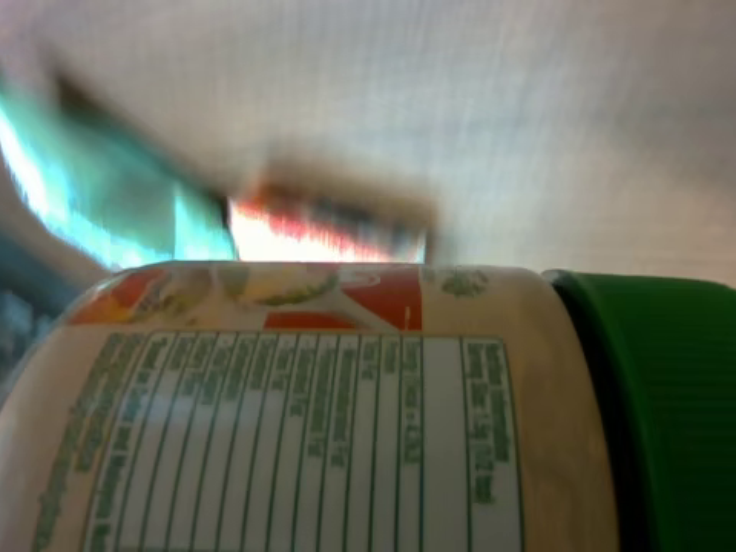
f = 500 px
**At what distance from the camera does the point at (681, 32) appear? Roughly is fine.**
I'd say 10 centimeters.

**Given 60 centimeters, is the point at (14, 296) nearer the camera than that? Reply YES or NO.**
YES.

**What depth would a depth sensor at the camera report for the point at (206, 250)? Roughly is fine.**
The point at (206, 250) sits about 22 centimeters away.

